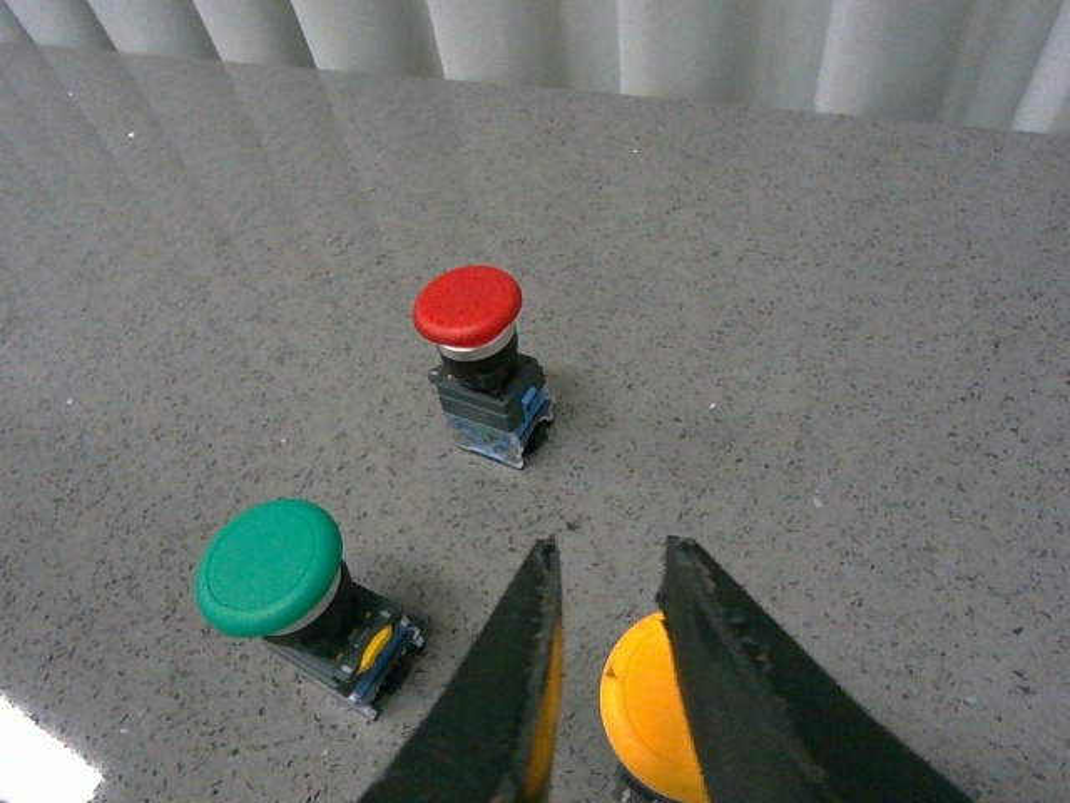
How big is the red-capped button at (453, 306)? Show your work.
Actual size ≈ 3.6 cm
Edge pixels: (415, 306), (520, 306)
Size in pixels = 520 - 415 = 105 px
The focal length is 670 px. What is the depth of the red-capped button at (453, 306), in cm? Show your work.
Distance = focal length × actual size / size in pixels = 670 × 3.6 / 105 = 23.0 cm
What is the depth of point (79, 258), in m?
0.424
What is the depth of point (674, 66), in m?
0.476
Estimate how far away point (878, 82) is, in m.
0.419
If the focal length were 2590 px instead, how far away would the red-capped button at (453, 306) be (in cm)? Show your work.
Distance = focal length × actual size / size in pixels = 2590 × 3.6 / 105 = 88.8 cm
